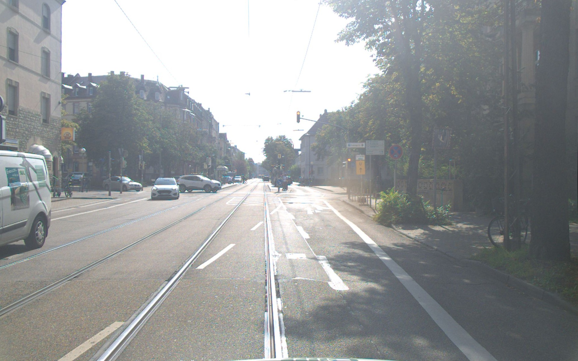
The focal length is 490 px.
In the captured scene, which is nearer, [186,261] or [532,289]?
[532,289]

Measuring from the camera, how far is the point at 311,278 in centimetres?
751

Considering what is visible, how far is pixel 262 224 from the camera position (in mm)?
15555

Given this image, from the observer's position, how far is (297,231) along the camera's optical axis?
13.8 m

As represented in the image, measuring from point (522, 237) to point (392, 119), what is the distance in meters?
35.0

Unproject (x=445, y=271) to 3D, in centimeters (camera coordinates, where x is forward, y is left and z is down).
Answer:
(862, -270, 159)

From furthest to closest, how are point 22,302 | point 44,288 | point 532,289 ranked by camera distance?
point 532,289 → point 44,288 → point 22,302

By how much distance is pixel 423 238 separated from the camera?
13.6 meters

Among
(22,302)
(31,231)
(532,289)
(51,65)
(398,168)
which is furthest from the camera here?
(51,65)

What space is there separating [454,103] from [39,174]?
1727cm

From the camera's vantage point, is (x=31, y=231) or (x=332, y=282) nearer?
(x=332, y=282)

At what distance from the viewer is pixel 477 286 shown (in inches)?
294

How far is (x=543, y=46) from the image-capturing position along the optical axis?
8706mm

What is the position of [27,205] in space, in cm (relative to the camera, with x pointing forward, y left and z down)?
(965, 529, 54)

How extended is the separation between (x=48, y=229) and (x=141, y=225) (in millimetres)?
4707

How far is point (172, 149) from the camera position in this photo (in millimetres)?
79026

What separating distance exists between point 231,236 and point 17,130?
27598 mm

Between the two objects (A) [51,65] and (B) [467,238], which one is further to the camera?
(A) [51,65]

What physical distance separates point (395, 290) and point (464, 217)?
531 inches

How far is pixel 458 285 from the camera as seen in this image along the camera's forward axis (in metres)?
7.50

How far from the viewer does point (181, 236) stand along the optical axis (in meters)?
12.5

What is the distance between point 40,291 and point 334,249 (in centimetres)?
614

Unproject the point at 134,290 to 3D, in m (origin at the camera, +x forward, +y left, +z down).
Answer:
(6.54, 2.15, 1.44)
